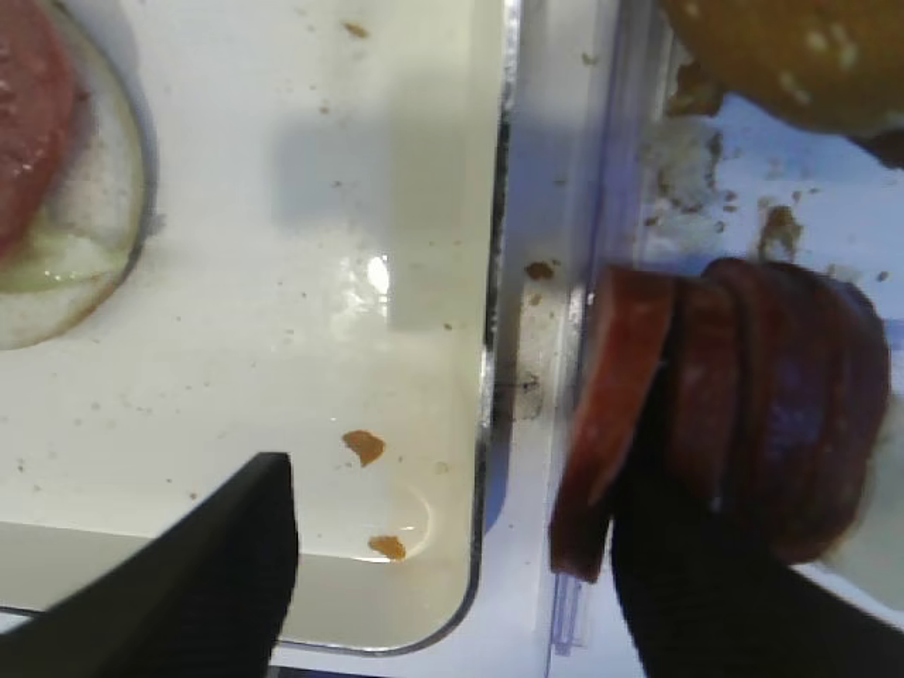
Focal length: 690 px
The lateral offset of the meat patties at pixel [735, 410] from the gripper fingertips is 4.6 cm to the right.
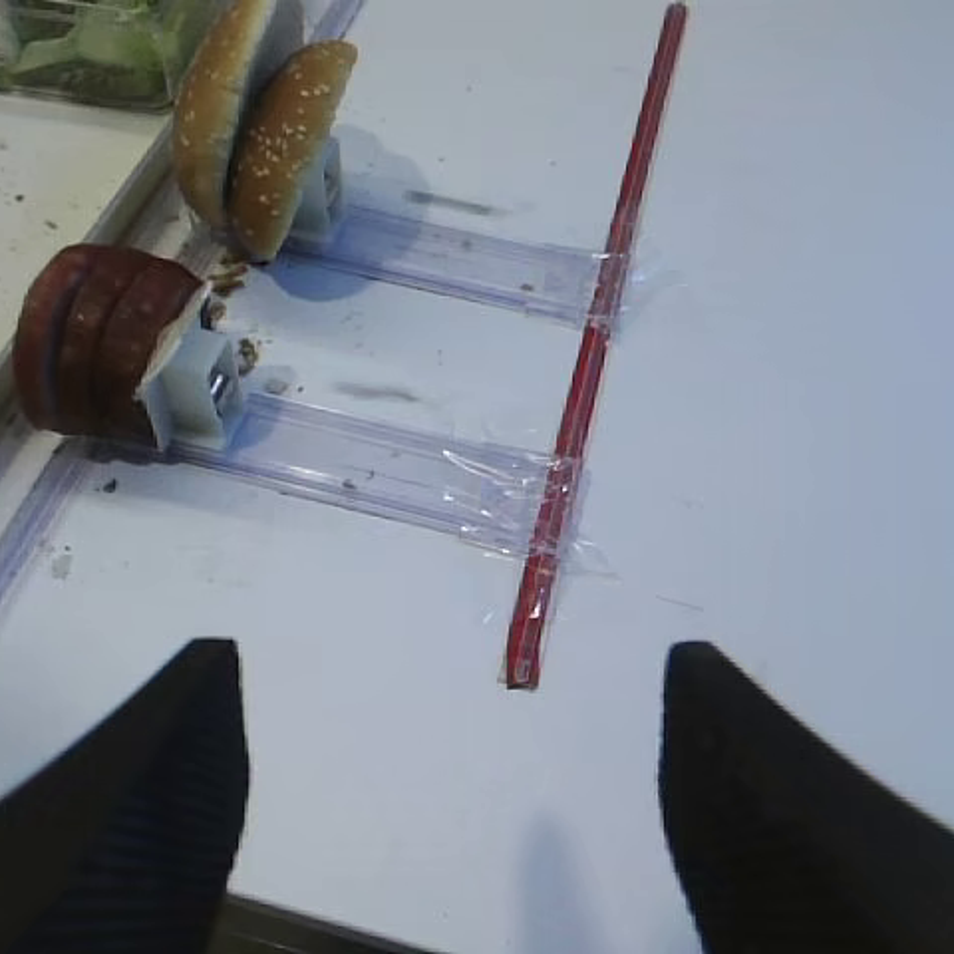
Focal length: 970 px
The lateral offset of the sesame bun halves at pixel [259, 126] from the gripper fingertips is 6.5 cm to the left.
